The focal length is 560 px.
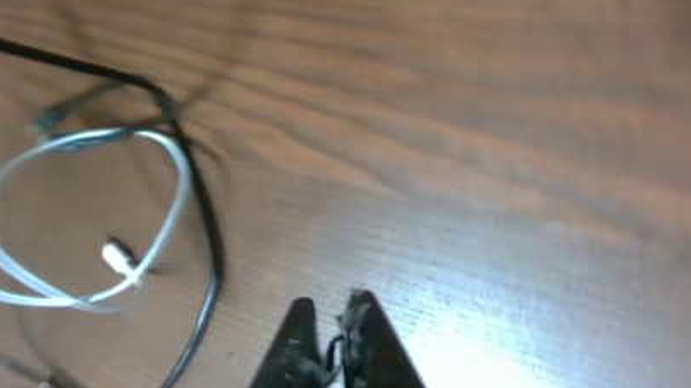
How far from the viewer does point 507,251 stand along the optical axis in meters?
0.227

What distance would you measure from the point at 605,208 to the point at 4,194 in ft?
1.235

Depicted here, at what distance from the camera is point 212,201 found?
0.964ft

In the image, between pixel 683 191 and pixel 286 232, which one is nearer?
pixel 683 191

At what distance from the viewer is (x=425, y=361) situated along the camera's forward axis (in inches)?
9.75

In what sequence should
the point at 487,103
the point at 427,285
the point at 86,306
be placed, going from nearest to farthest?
1. the point at 487,103
2. the point at 427,285
3. the point at 86,306

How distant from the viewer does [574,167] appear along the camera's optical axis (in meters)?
0.212

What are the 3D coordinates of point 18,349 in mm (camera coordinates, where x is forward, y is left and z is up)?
(389, 230, -109)

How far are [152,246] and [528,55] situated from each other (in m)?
0.224

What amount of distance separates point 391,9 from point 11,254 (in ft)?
1.041

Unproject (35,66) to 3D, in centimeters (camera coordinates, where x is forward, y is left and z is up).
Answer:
(35.4, 20.6, 8.5)

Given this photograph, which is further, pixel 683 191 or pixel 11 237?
pixel 11 237

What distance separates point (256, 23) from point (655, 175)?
0.186 m

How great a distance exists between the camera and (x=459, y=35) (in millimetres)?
226

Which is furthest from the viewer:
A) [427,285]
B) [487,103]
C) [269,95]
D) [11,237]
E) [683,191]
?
[11,237]

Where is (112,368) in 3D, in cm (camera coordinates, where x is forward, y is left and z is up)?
(34.3, 14.3, -10.6)

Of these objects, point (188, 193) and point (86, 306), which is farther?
point (86, 306)

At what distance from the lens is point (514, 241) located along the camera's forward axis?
0.225 meters

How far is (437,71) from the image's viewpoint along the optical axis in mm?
232

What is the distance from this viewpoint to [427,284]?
24.4cm

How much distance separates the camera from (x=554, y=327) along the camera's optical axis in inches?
8.73

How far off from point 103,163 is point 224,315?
0.121m

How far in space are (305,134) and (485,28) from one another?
9.5 cm
